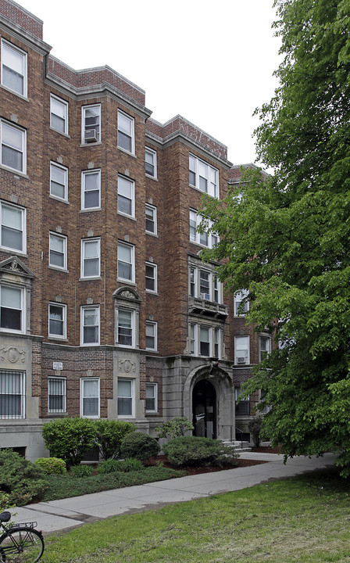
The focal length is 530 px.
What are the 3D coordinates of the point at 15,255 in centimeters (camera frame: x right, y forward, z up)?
(-560, 1870, 92)

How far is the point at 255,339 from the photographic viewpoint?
30.9 m

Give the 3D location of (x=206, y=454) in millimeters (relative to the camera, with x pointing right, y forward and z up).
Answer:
(1057, 17844, -5782)

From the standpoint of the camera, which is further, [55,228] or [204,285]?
[204,285]

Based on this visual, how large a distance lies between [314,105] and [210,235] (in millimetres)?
13894

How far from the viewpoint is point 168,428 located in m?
21.5

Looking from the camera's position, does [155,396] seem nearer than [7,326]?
No

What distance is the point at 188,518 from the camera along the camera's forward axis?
10.2 metres

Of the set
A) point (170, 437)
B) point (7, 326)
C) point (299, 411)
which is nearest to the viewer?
point (299, 411)

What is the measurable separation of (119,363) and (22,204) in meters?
7.36

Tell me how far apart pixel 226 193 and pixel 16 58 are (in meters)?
13.5

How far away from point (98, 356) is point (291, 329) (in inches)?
413

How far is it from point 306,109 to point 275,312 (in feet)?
19.2

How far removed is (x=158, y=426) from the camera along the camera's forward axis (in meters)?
22.4

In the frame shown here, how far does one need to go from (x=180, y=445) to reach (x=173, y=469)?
143 cm

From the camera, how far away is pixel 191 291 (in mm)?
26266

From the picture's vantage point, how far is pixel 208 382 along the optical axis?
2816cm

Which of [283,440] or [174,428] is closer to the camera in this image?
[283,440]

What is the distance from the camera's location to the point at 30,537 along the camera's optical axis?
7309 millimetres

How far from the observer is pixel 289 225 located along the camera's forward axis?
13117 millimetres

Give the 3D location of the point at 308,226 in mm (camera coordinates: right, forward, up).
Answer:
(3246, 13016, 1342)

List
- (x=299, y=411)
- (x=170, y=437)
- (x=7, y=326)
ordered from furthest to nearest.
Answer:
(x=170, y=437)
(x=7, y=326)
(x=299, y=411)

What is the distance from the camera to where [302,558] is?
7.33 meters
